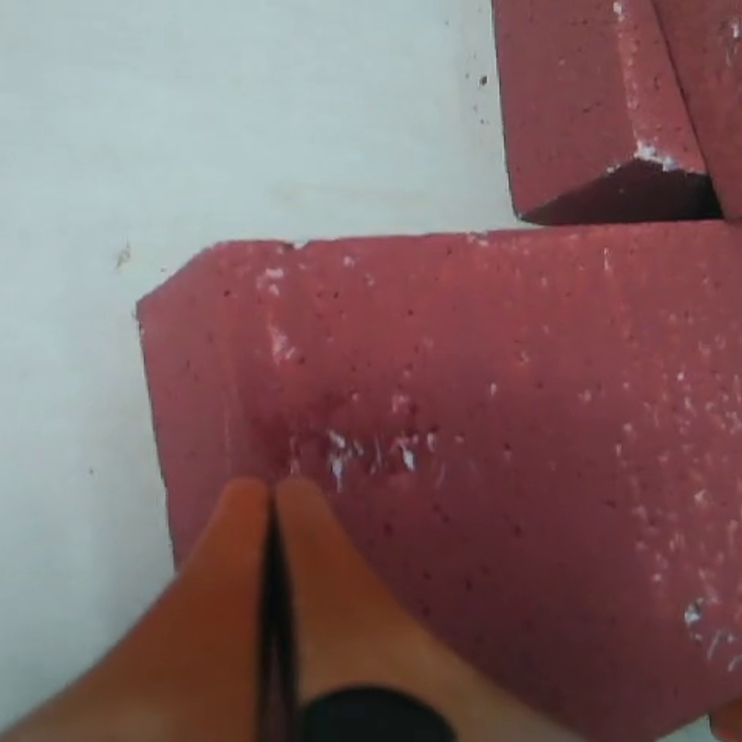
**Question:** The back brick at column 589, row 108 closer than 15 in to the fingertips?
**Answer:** Yes.

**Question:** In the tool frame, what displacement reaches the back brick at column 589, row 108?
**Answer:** 3.8 in to the right; 2.2 in up; 5.4 in forward.

